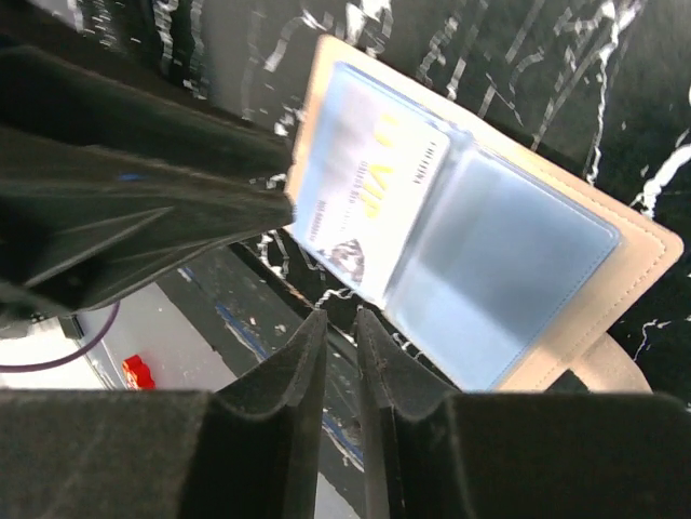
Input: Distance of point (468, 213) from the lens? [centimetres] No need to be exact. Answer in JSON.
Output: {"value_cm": 16}
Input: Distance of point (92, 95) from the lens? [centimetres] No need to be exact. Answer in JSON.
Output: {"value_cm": 12}
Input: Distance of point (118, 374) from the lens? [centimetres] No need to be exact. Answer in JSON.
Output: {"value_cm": 68}
